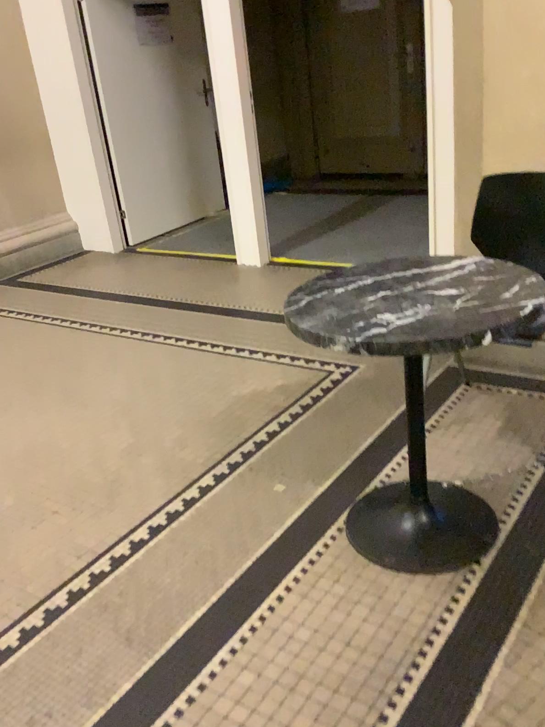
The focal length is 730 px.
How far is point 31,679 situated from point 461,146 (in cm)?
248

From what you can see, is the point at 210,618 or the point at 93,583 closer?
the point at 210,618

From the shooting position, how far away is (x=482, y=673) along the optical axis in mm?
1591

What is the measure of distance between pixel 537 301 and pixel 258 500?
109 cm

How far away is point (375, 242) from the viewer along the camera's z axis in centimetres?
483

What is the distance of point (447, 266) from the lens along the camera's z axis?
6.22 feet

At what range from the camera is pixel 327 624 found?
1.78 meters

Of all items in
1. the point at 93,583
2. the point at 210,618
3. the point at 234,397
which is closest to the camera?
the point at 210,618

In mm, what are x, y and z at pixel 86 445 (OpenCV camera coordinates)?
(-704, 312, 2771)

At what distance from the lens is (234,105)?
4.54 meters

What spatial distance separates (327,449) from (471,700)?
1120 millimetres

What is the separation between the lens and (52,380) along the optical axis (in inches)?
134

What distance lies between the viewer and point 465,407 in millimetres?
2698

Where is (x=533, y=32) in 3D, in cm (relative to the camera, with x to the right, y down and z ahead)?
(91, -114, 252)

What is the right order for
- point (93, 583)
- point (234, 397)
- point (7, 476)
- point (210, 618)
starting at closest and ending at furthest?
point (210, 618)
point (93, 583)
point (7, 476)
point (234, 397)

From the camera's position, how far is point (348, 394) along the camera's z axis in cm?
289

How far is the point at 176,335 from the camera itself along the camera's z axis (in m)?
3.72

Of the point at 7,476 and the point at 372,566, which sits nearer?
the point at 372,566

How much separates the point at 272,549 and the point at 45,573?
65 centimetres

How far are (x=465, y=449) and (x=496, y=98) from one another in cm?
130

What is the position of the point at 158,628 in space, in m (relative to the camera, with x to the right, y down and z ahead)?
(-0.29, 0.67, 1.84)

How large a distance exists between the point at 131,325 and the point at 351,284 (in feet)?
7.51
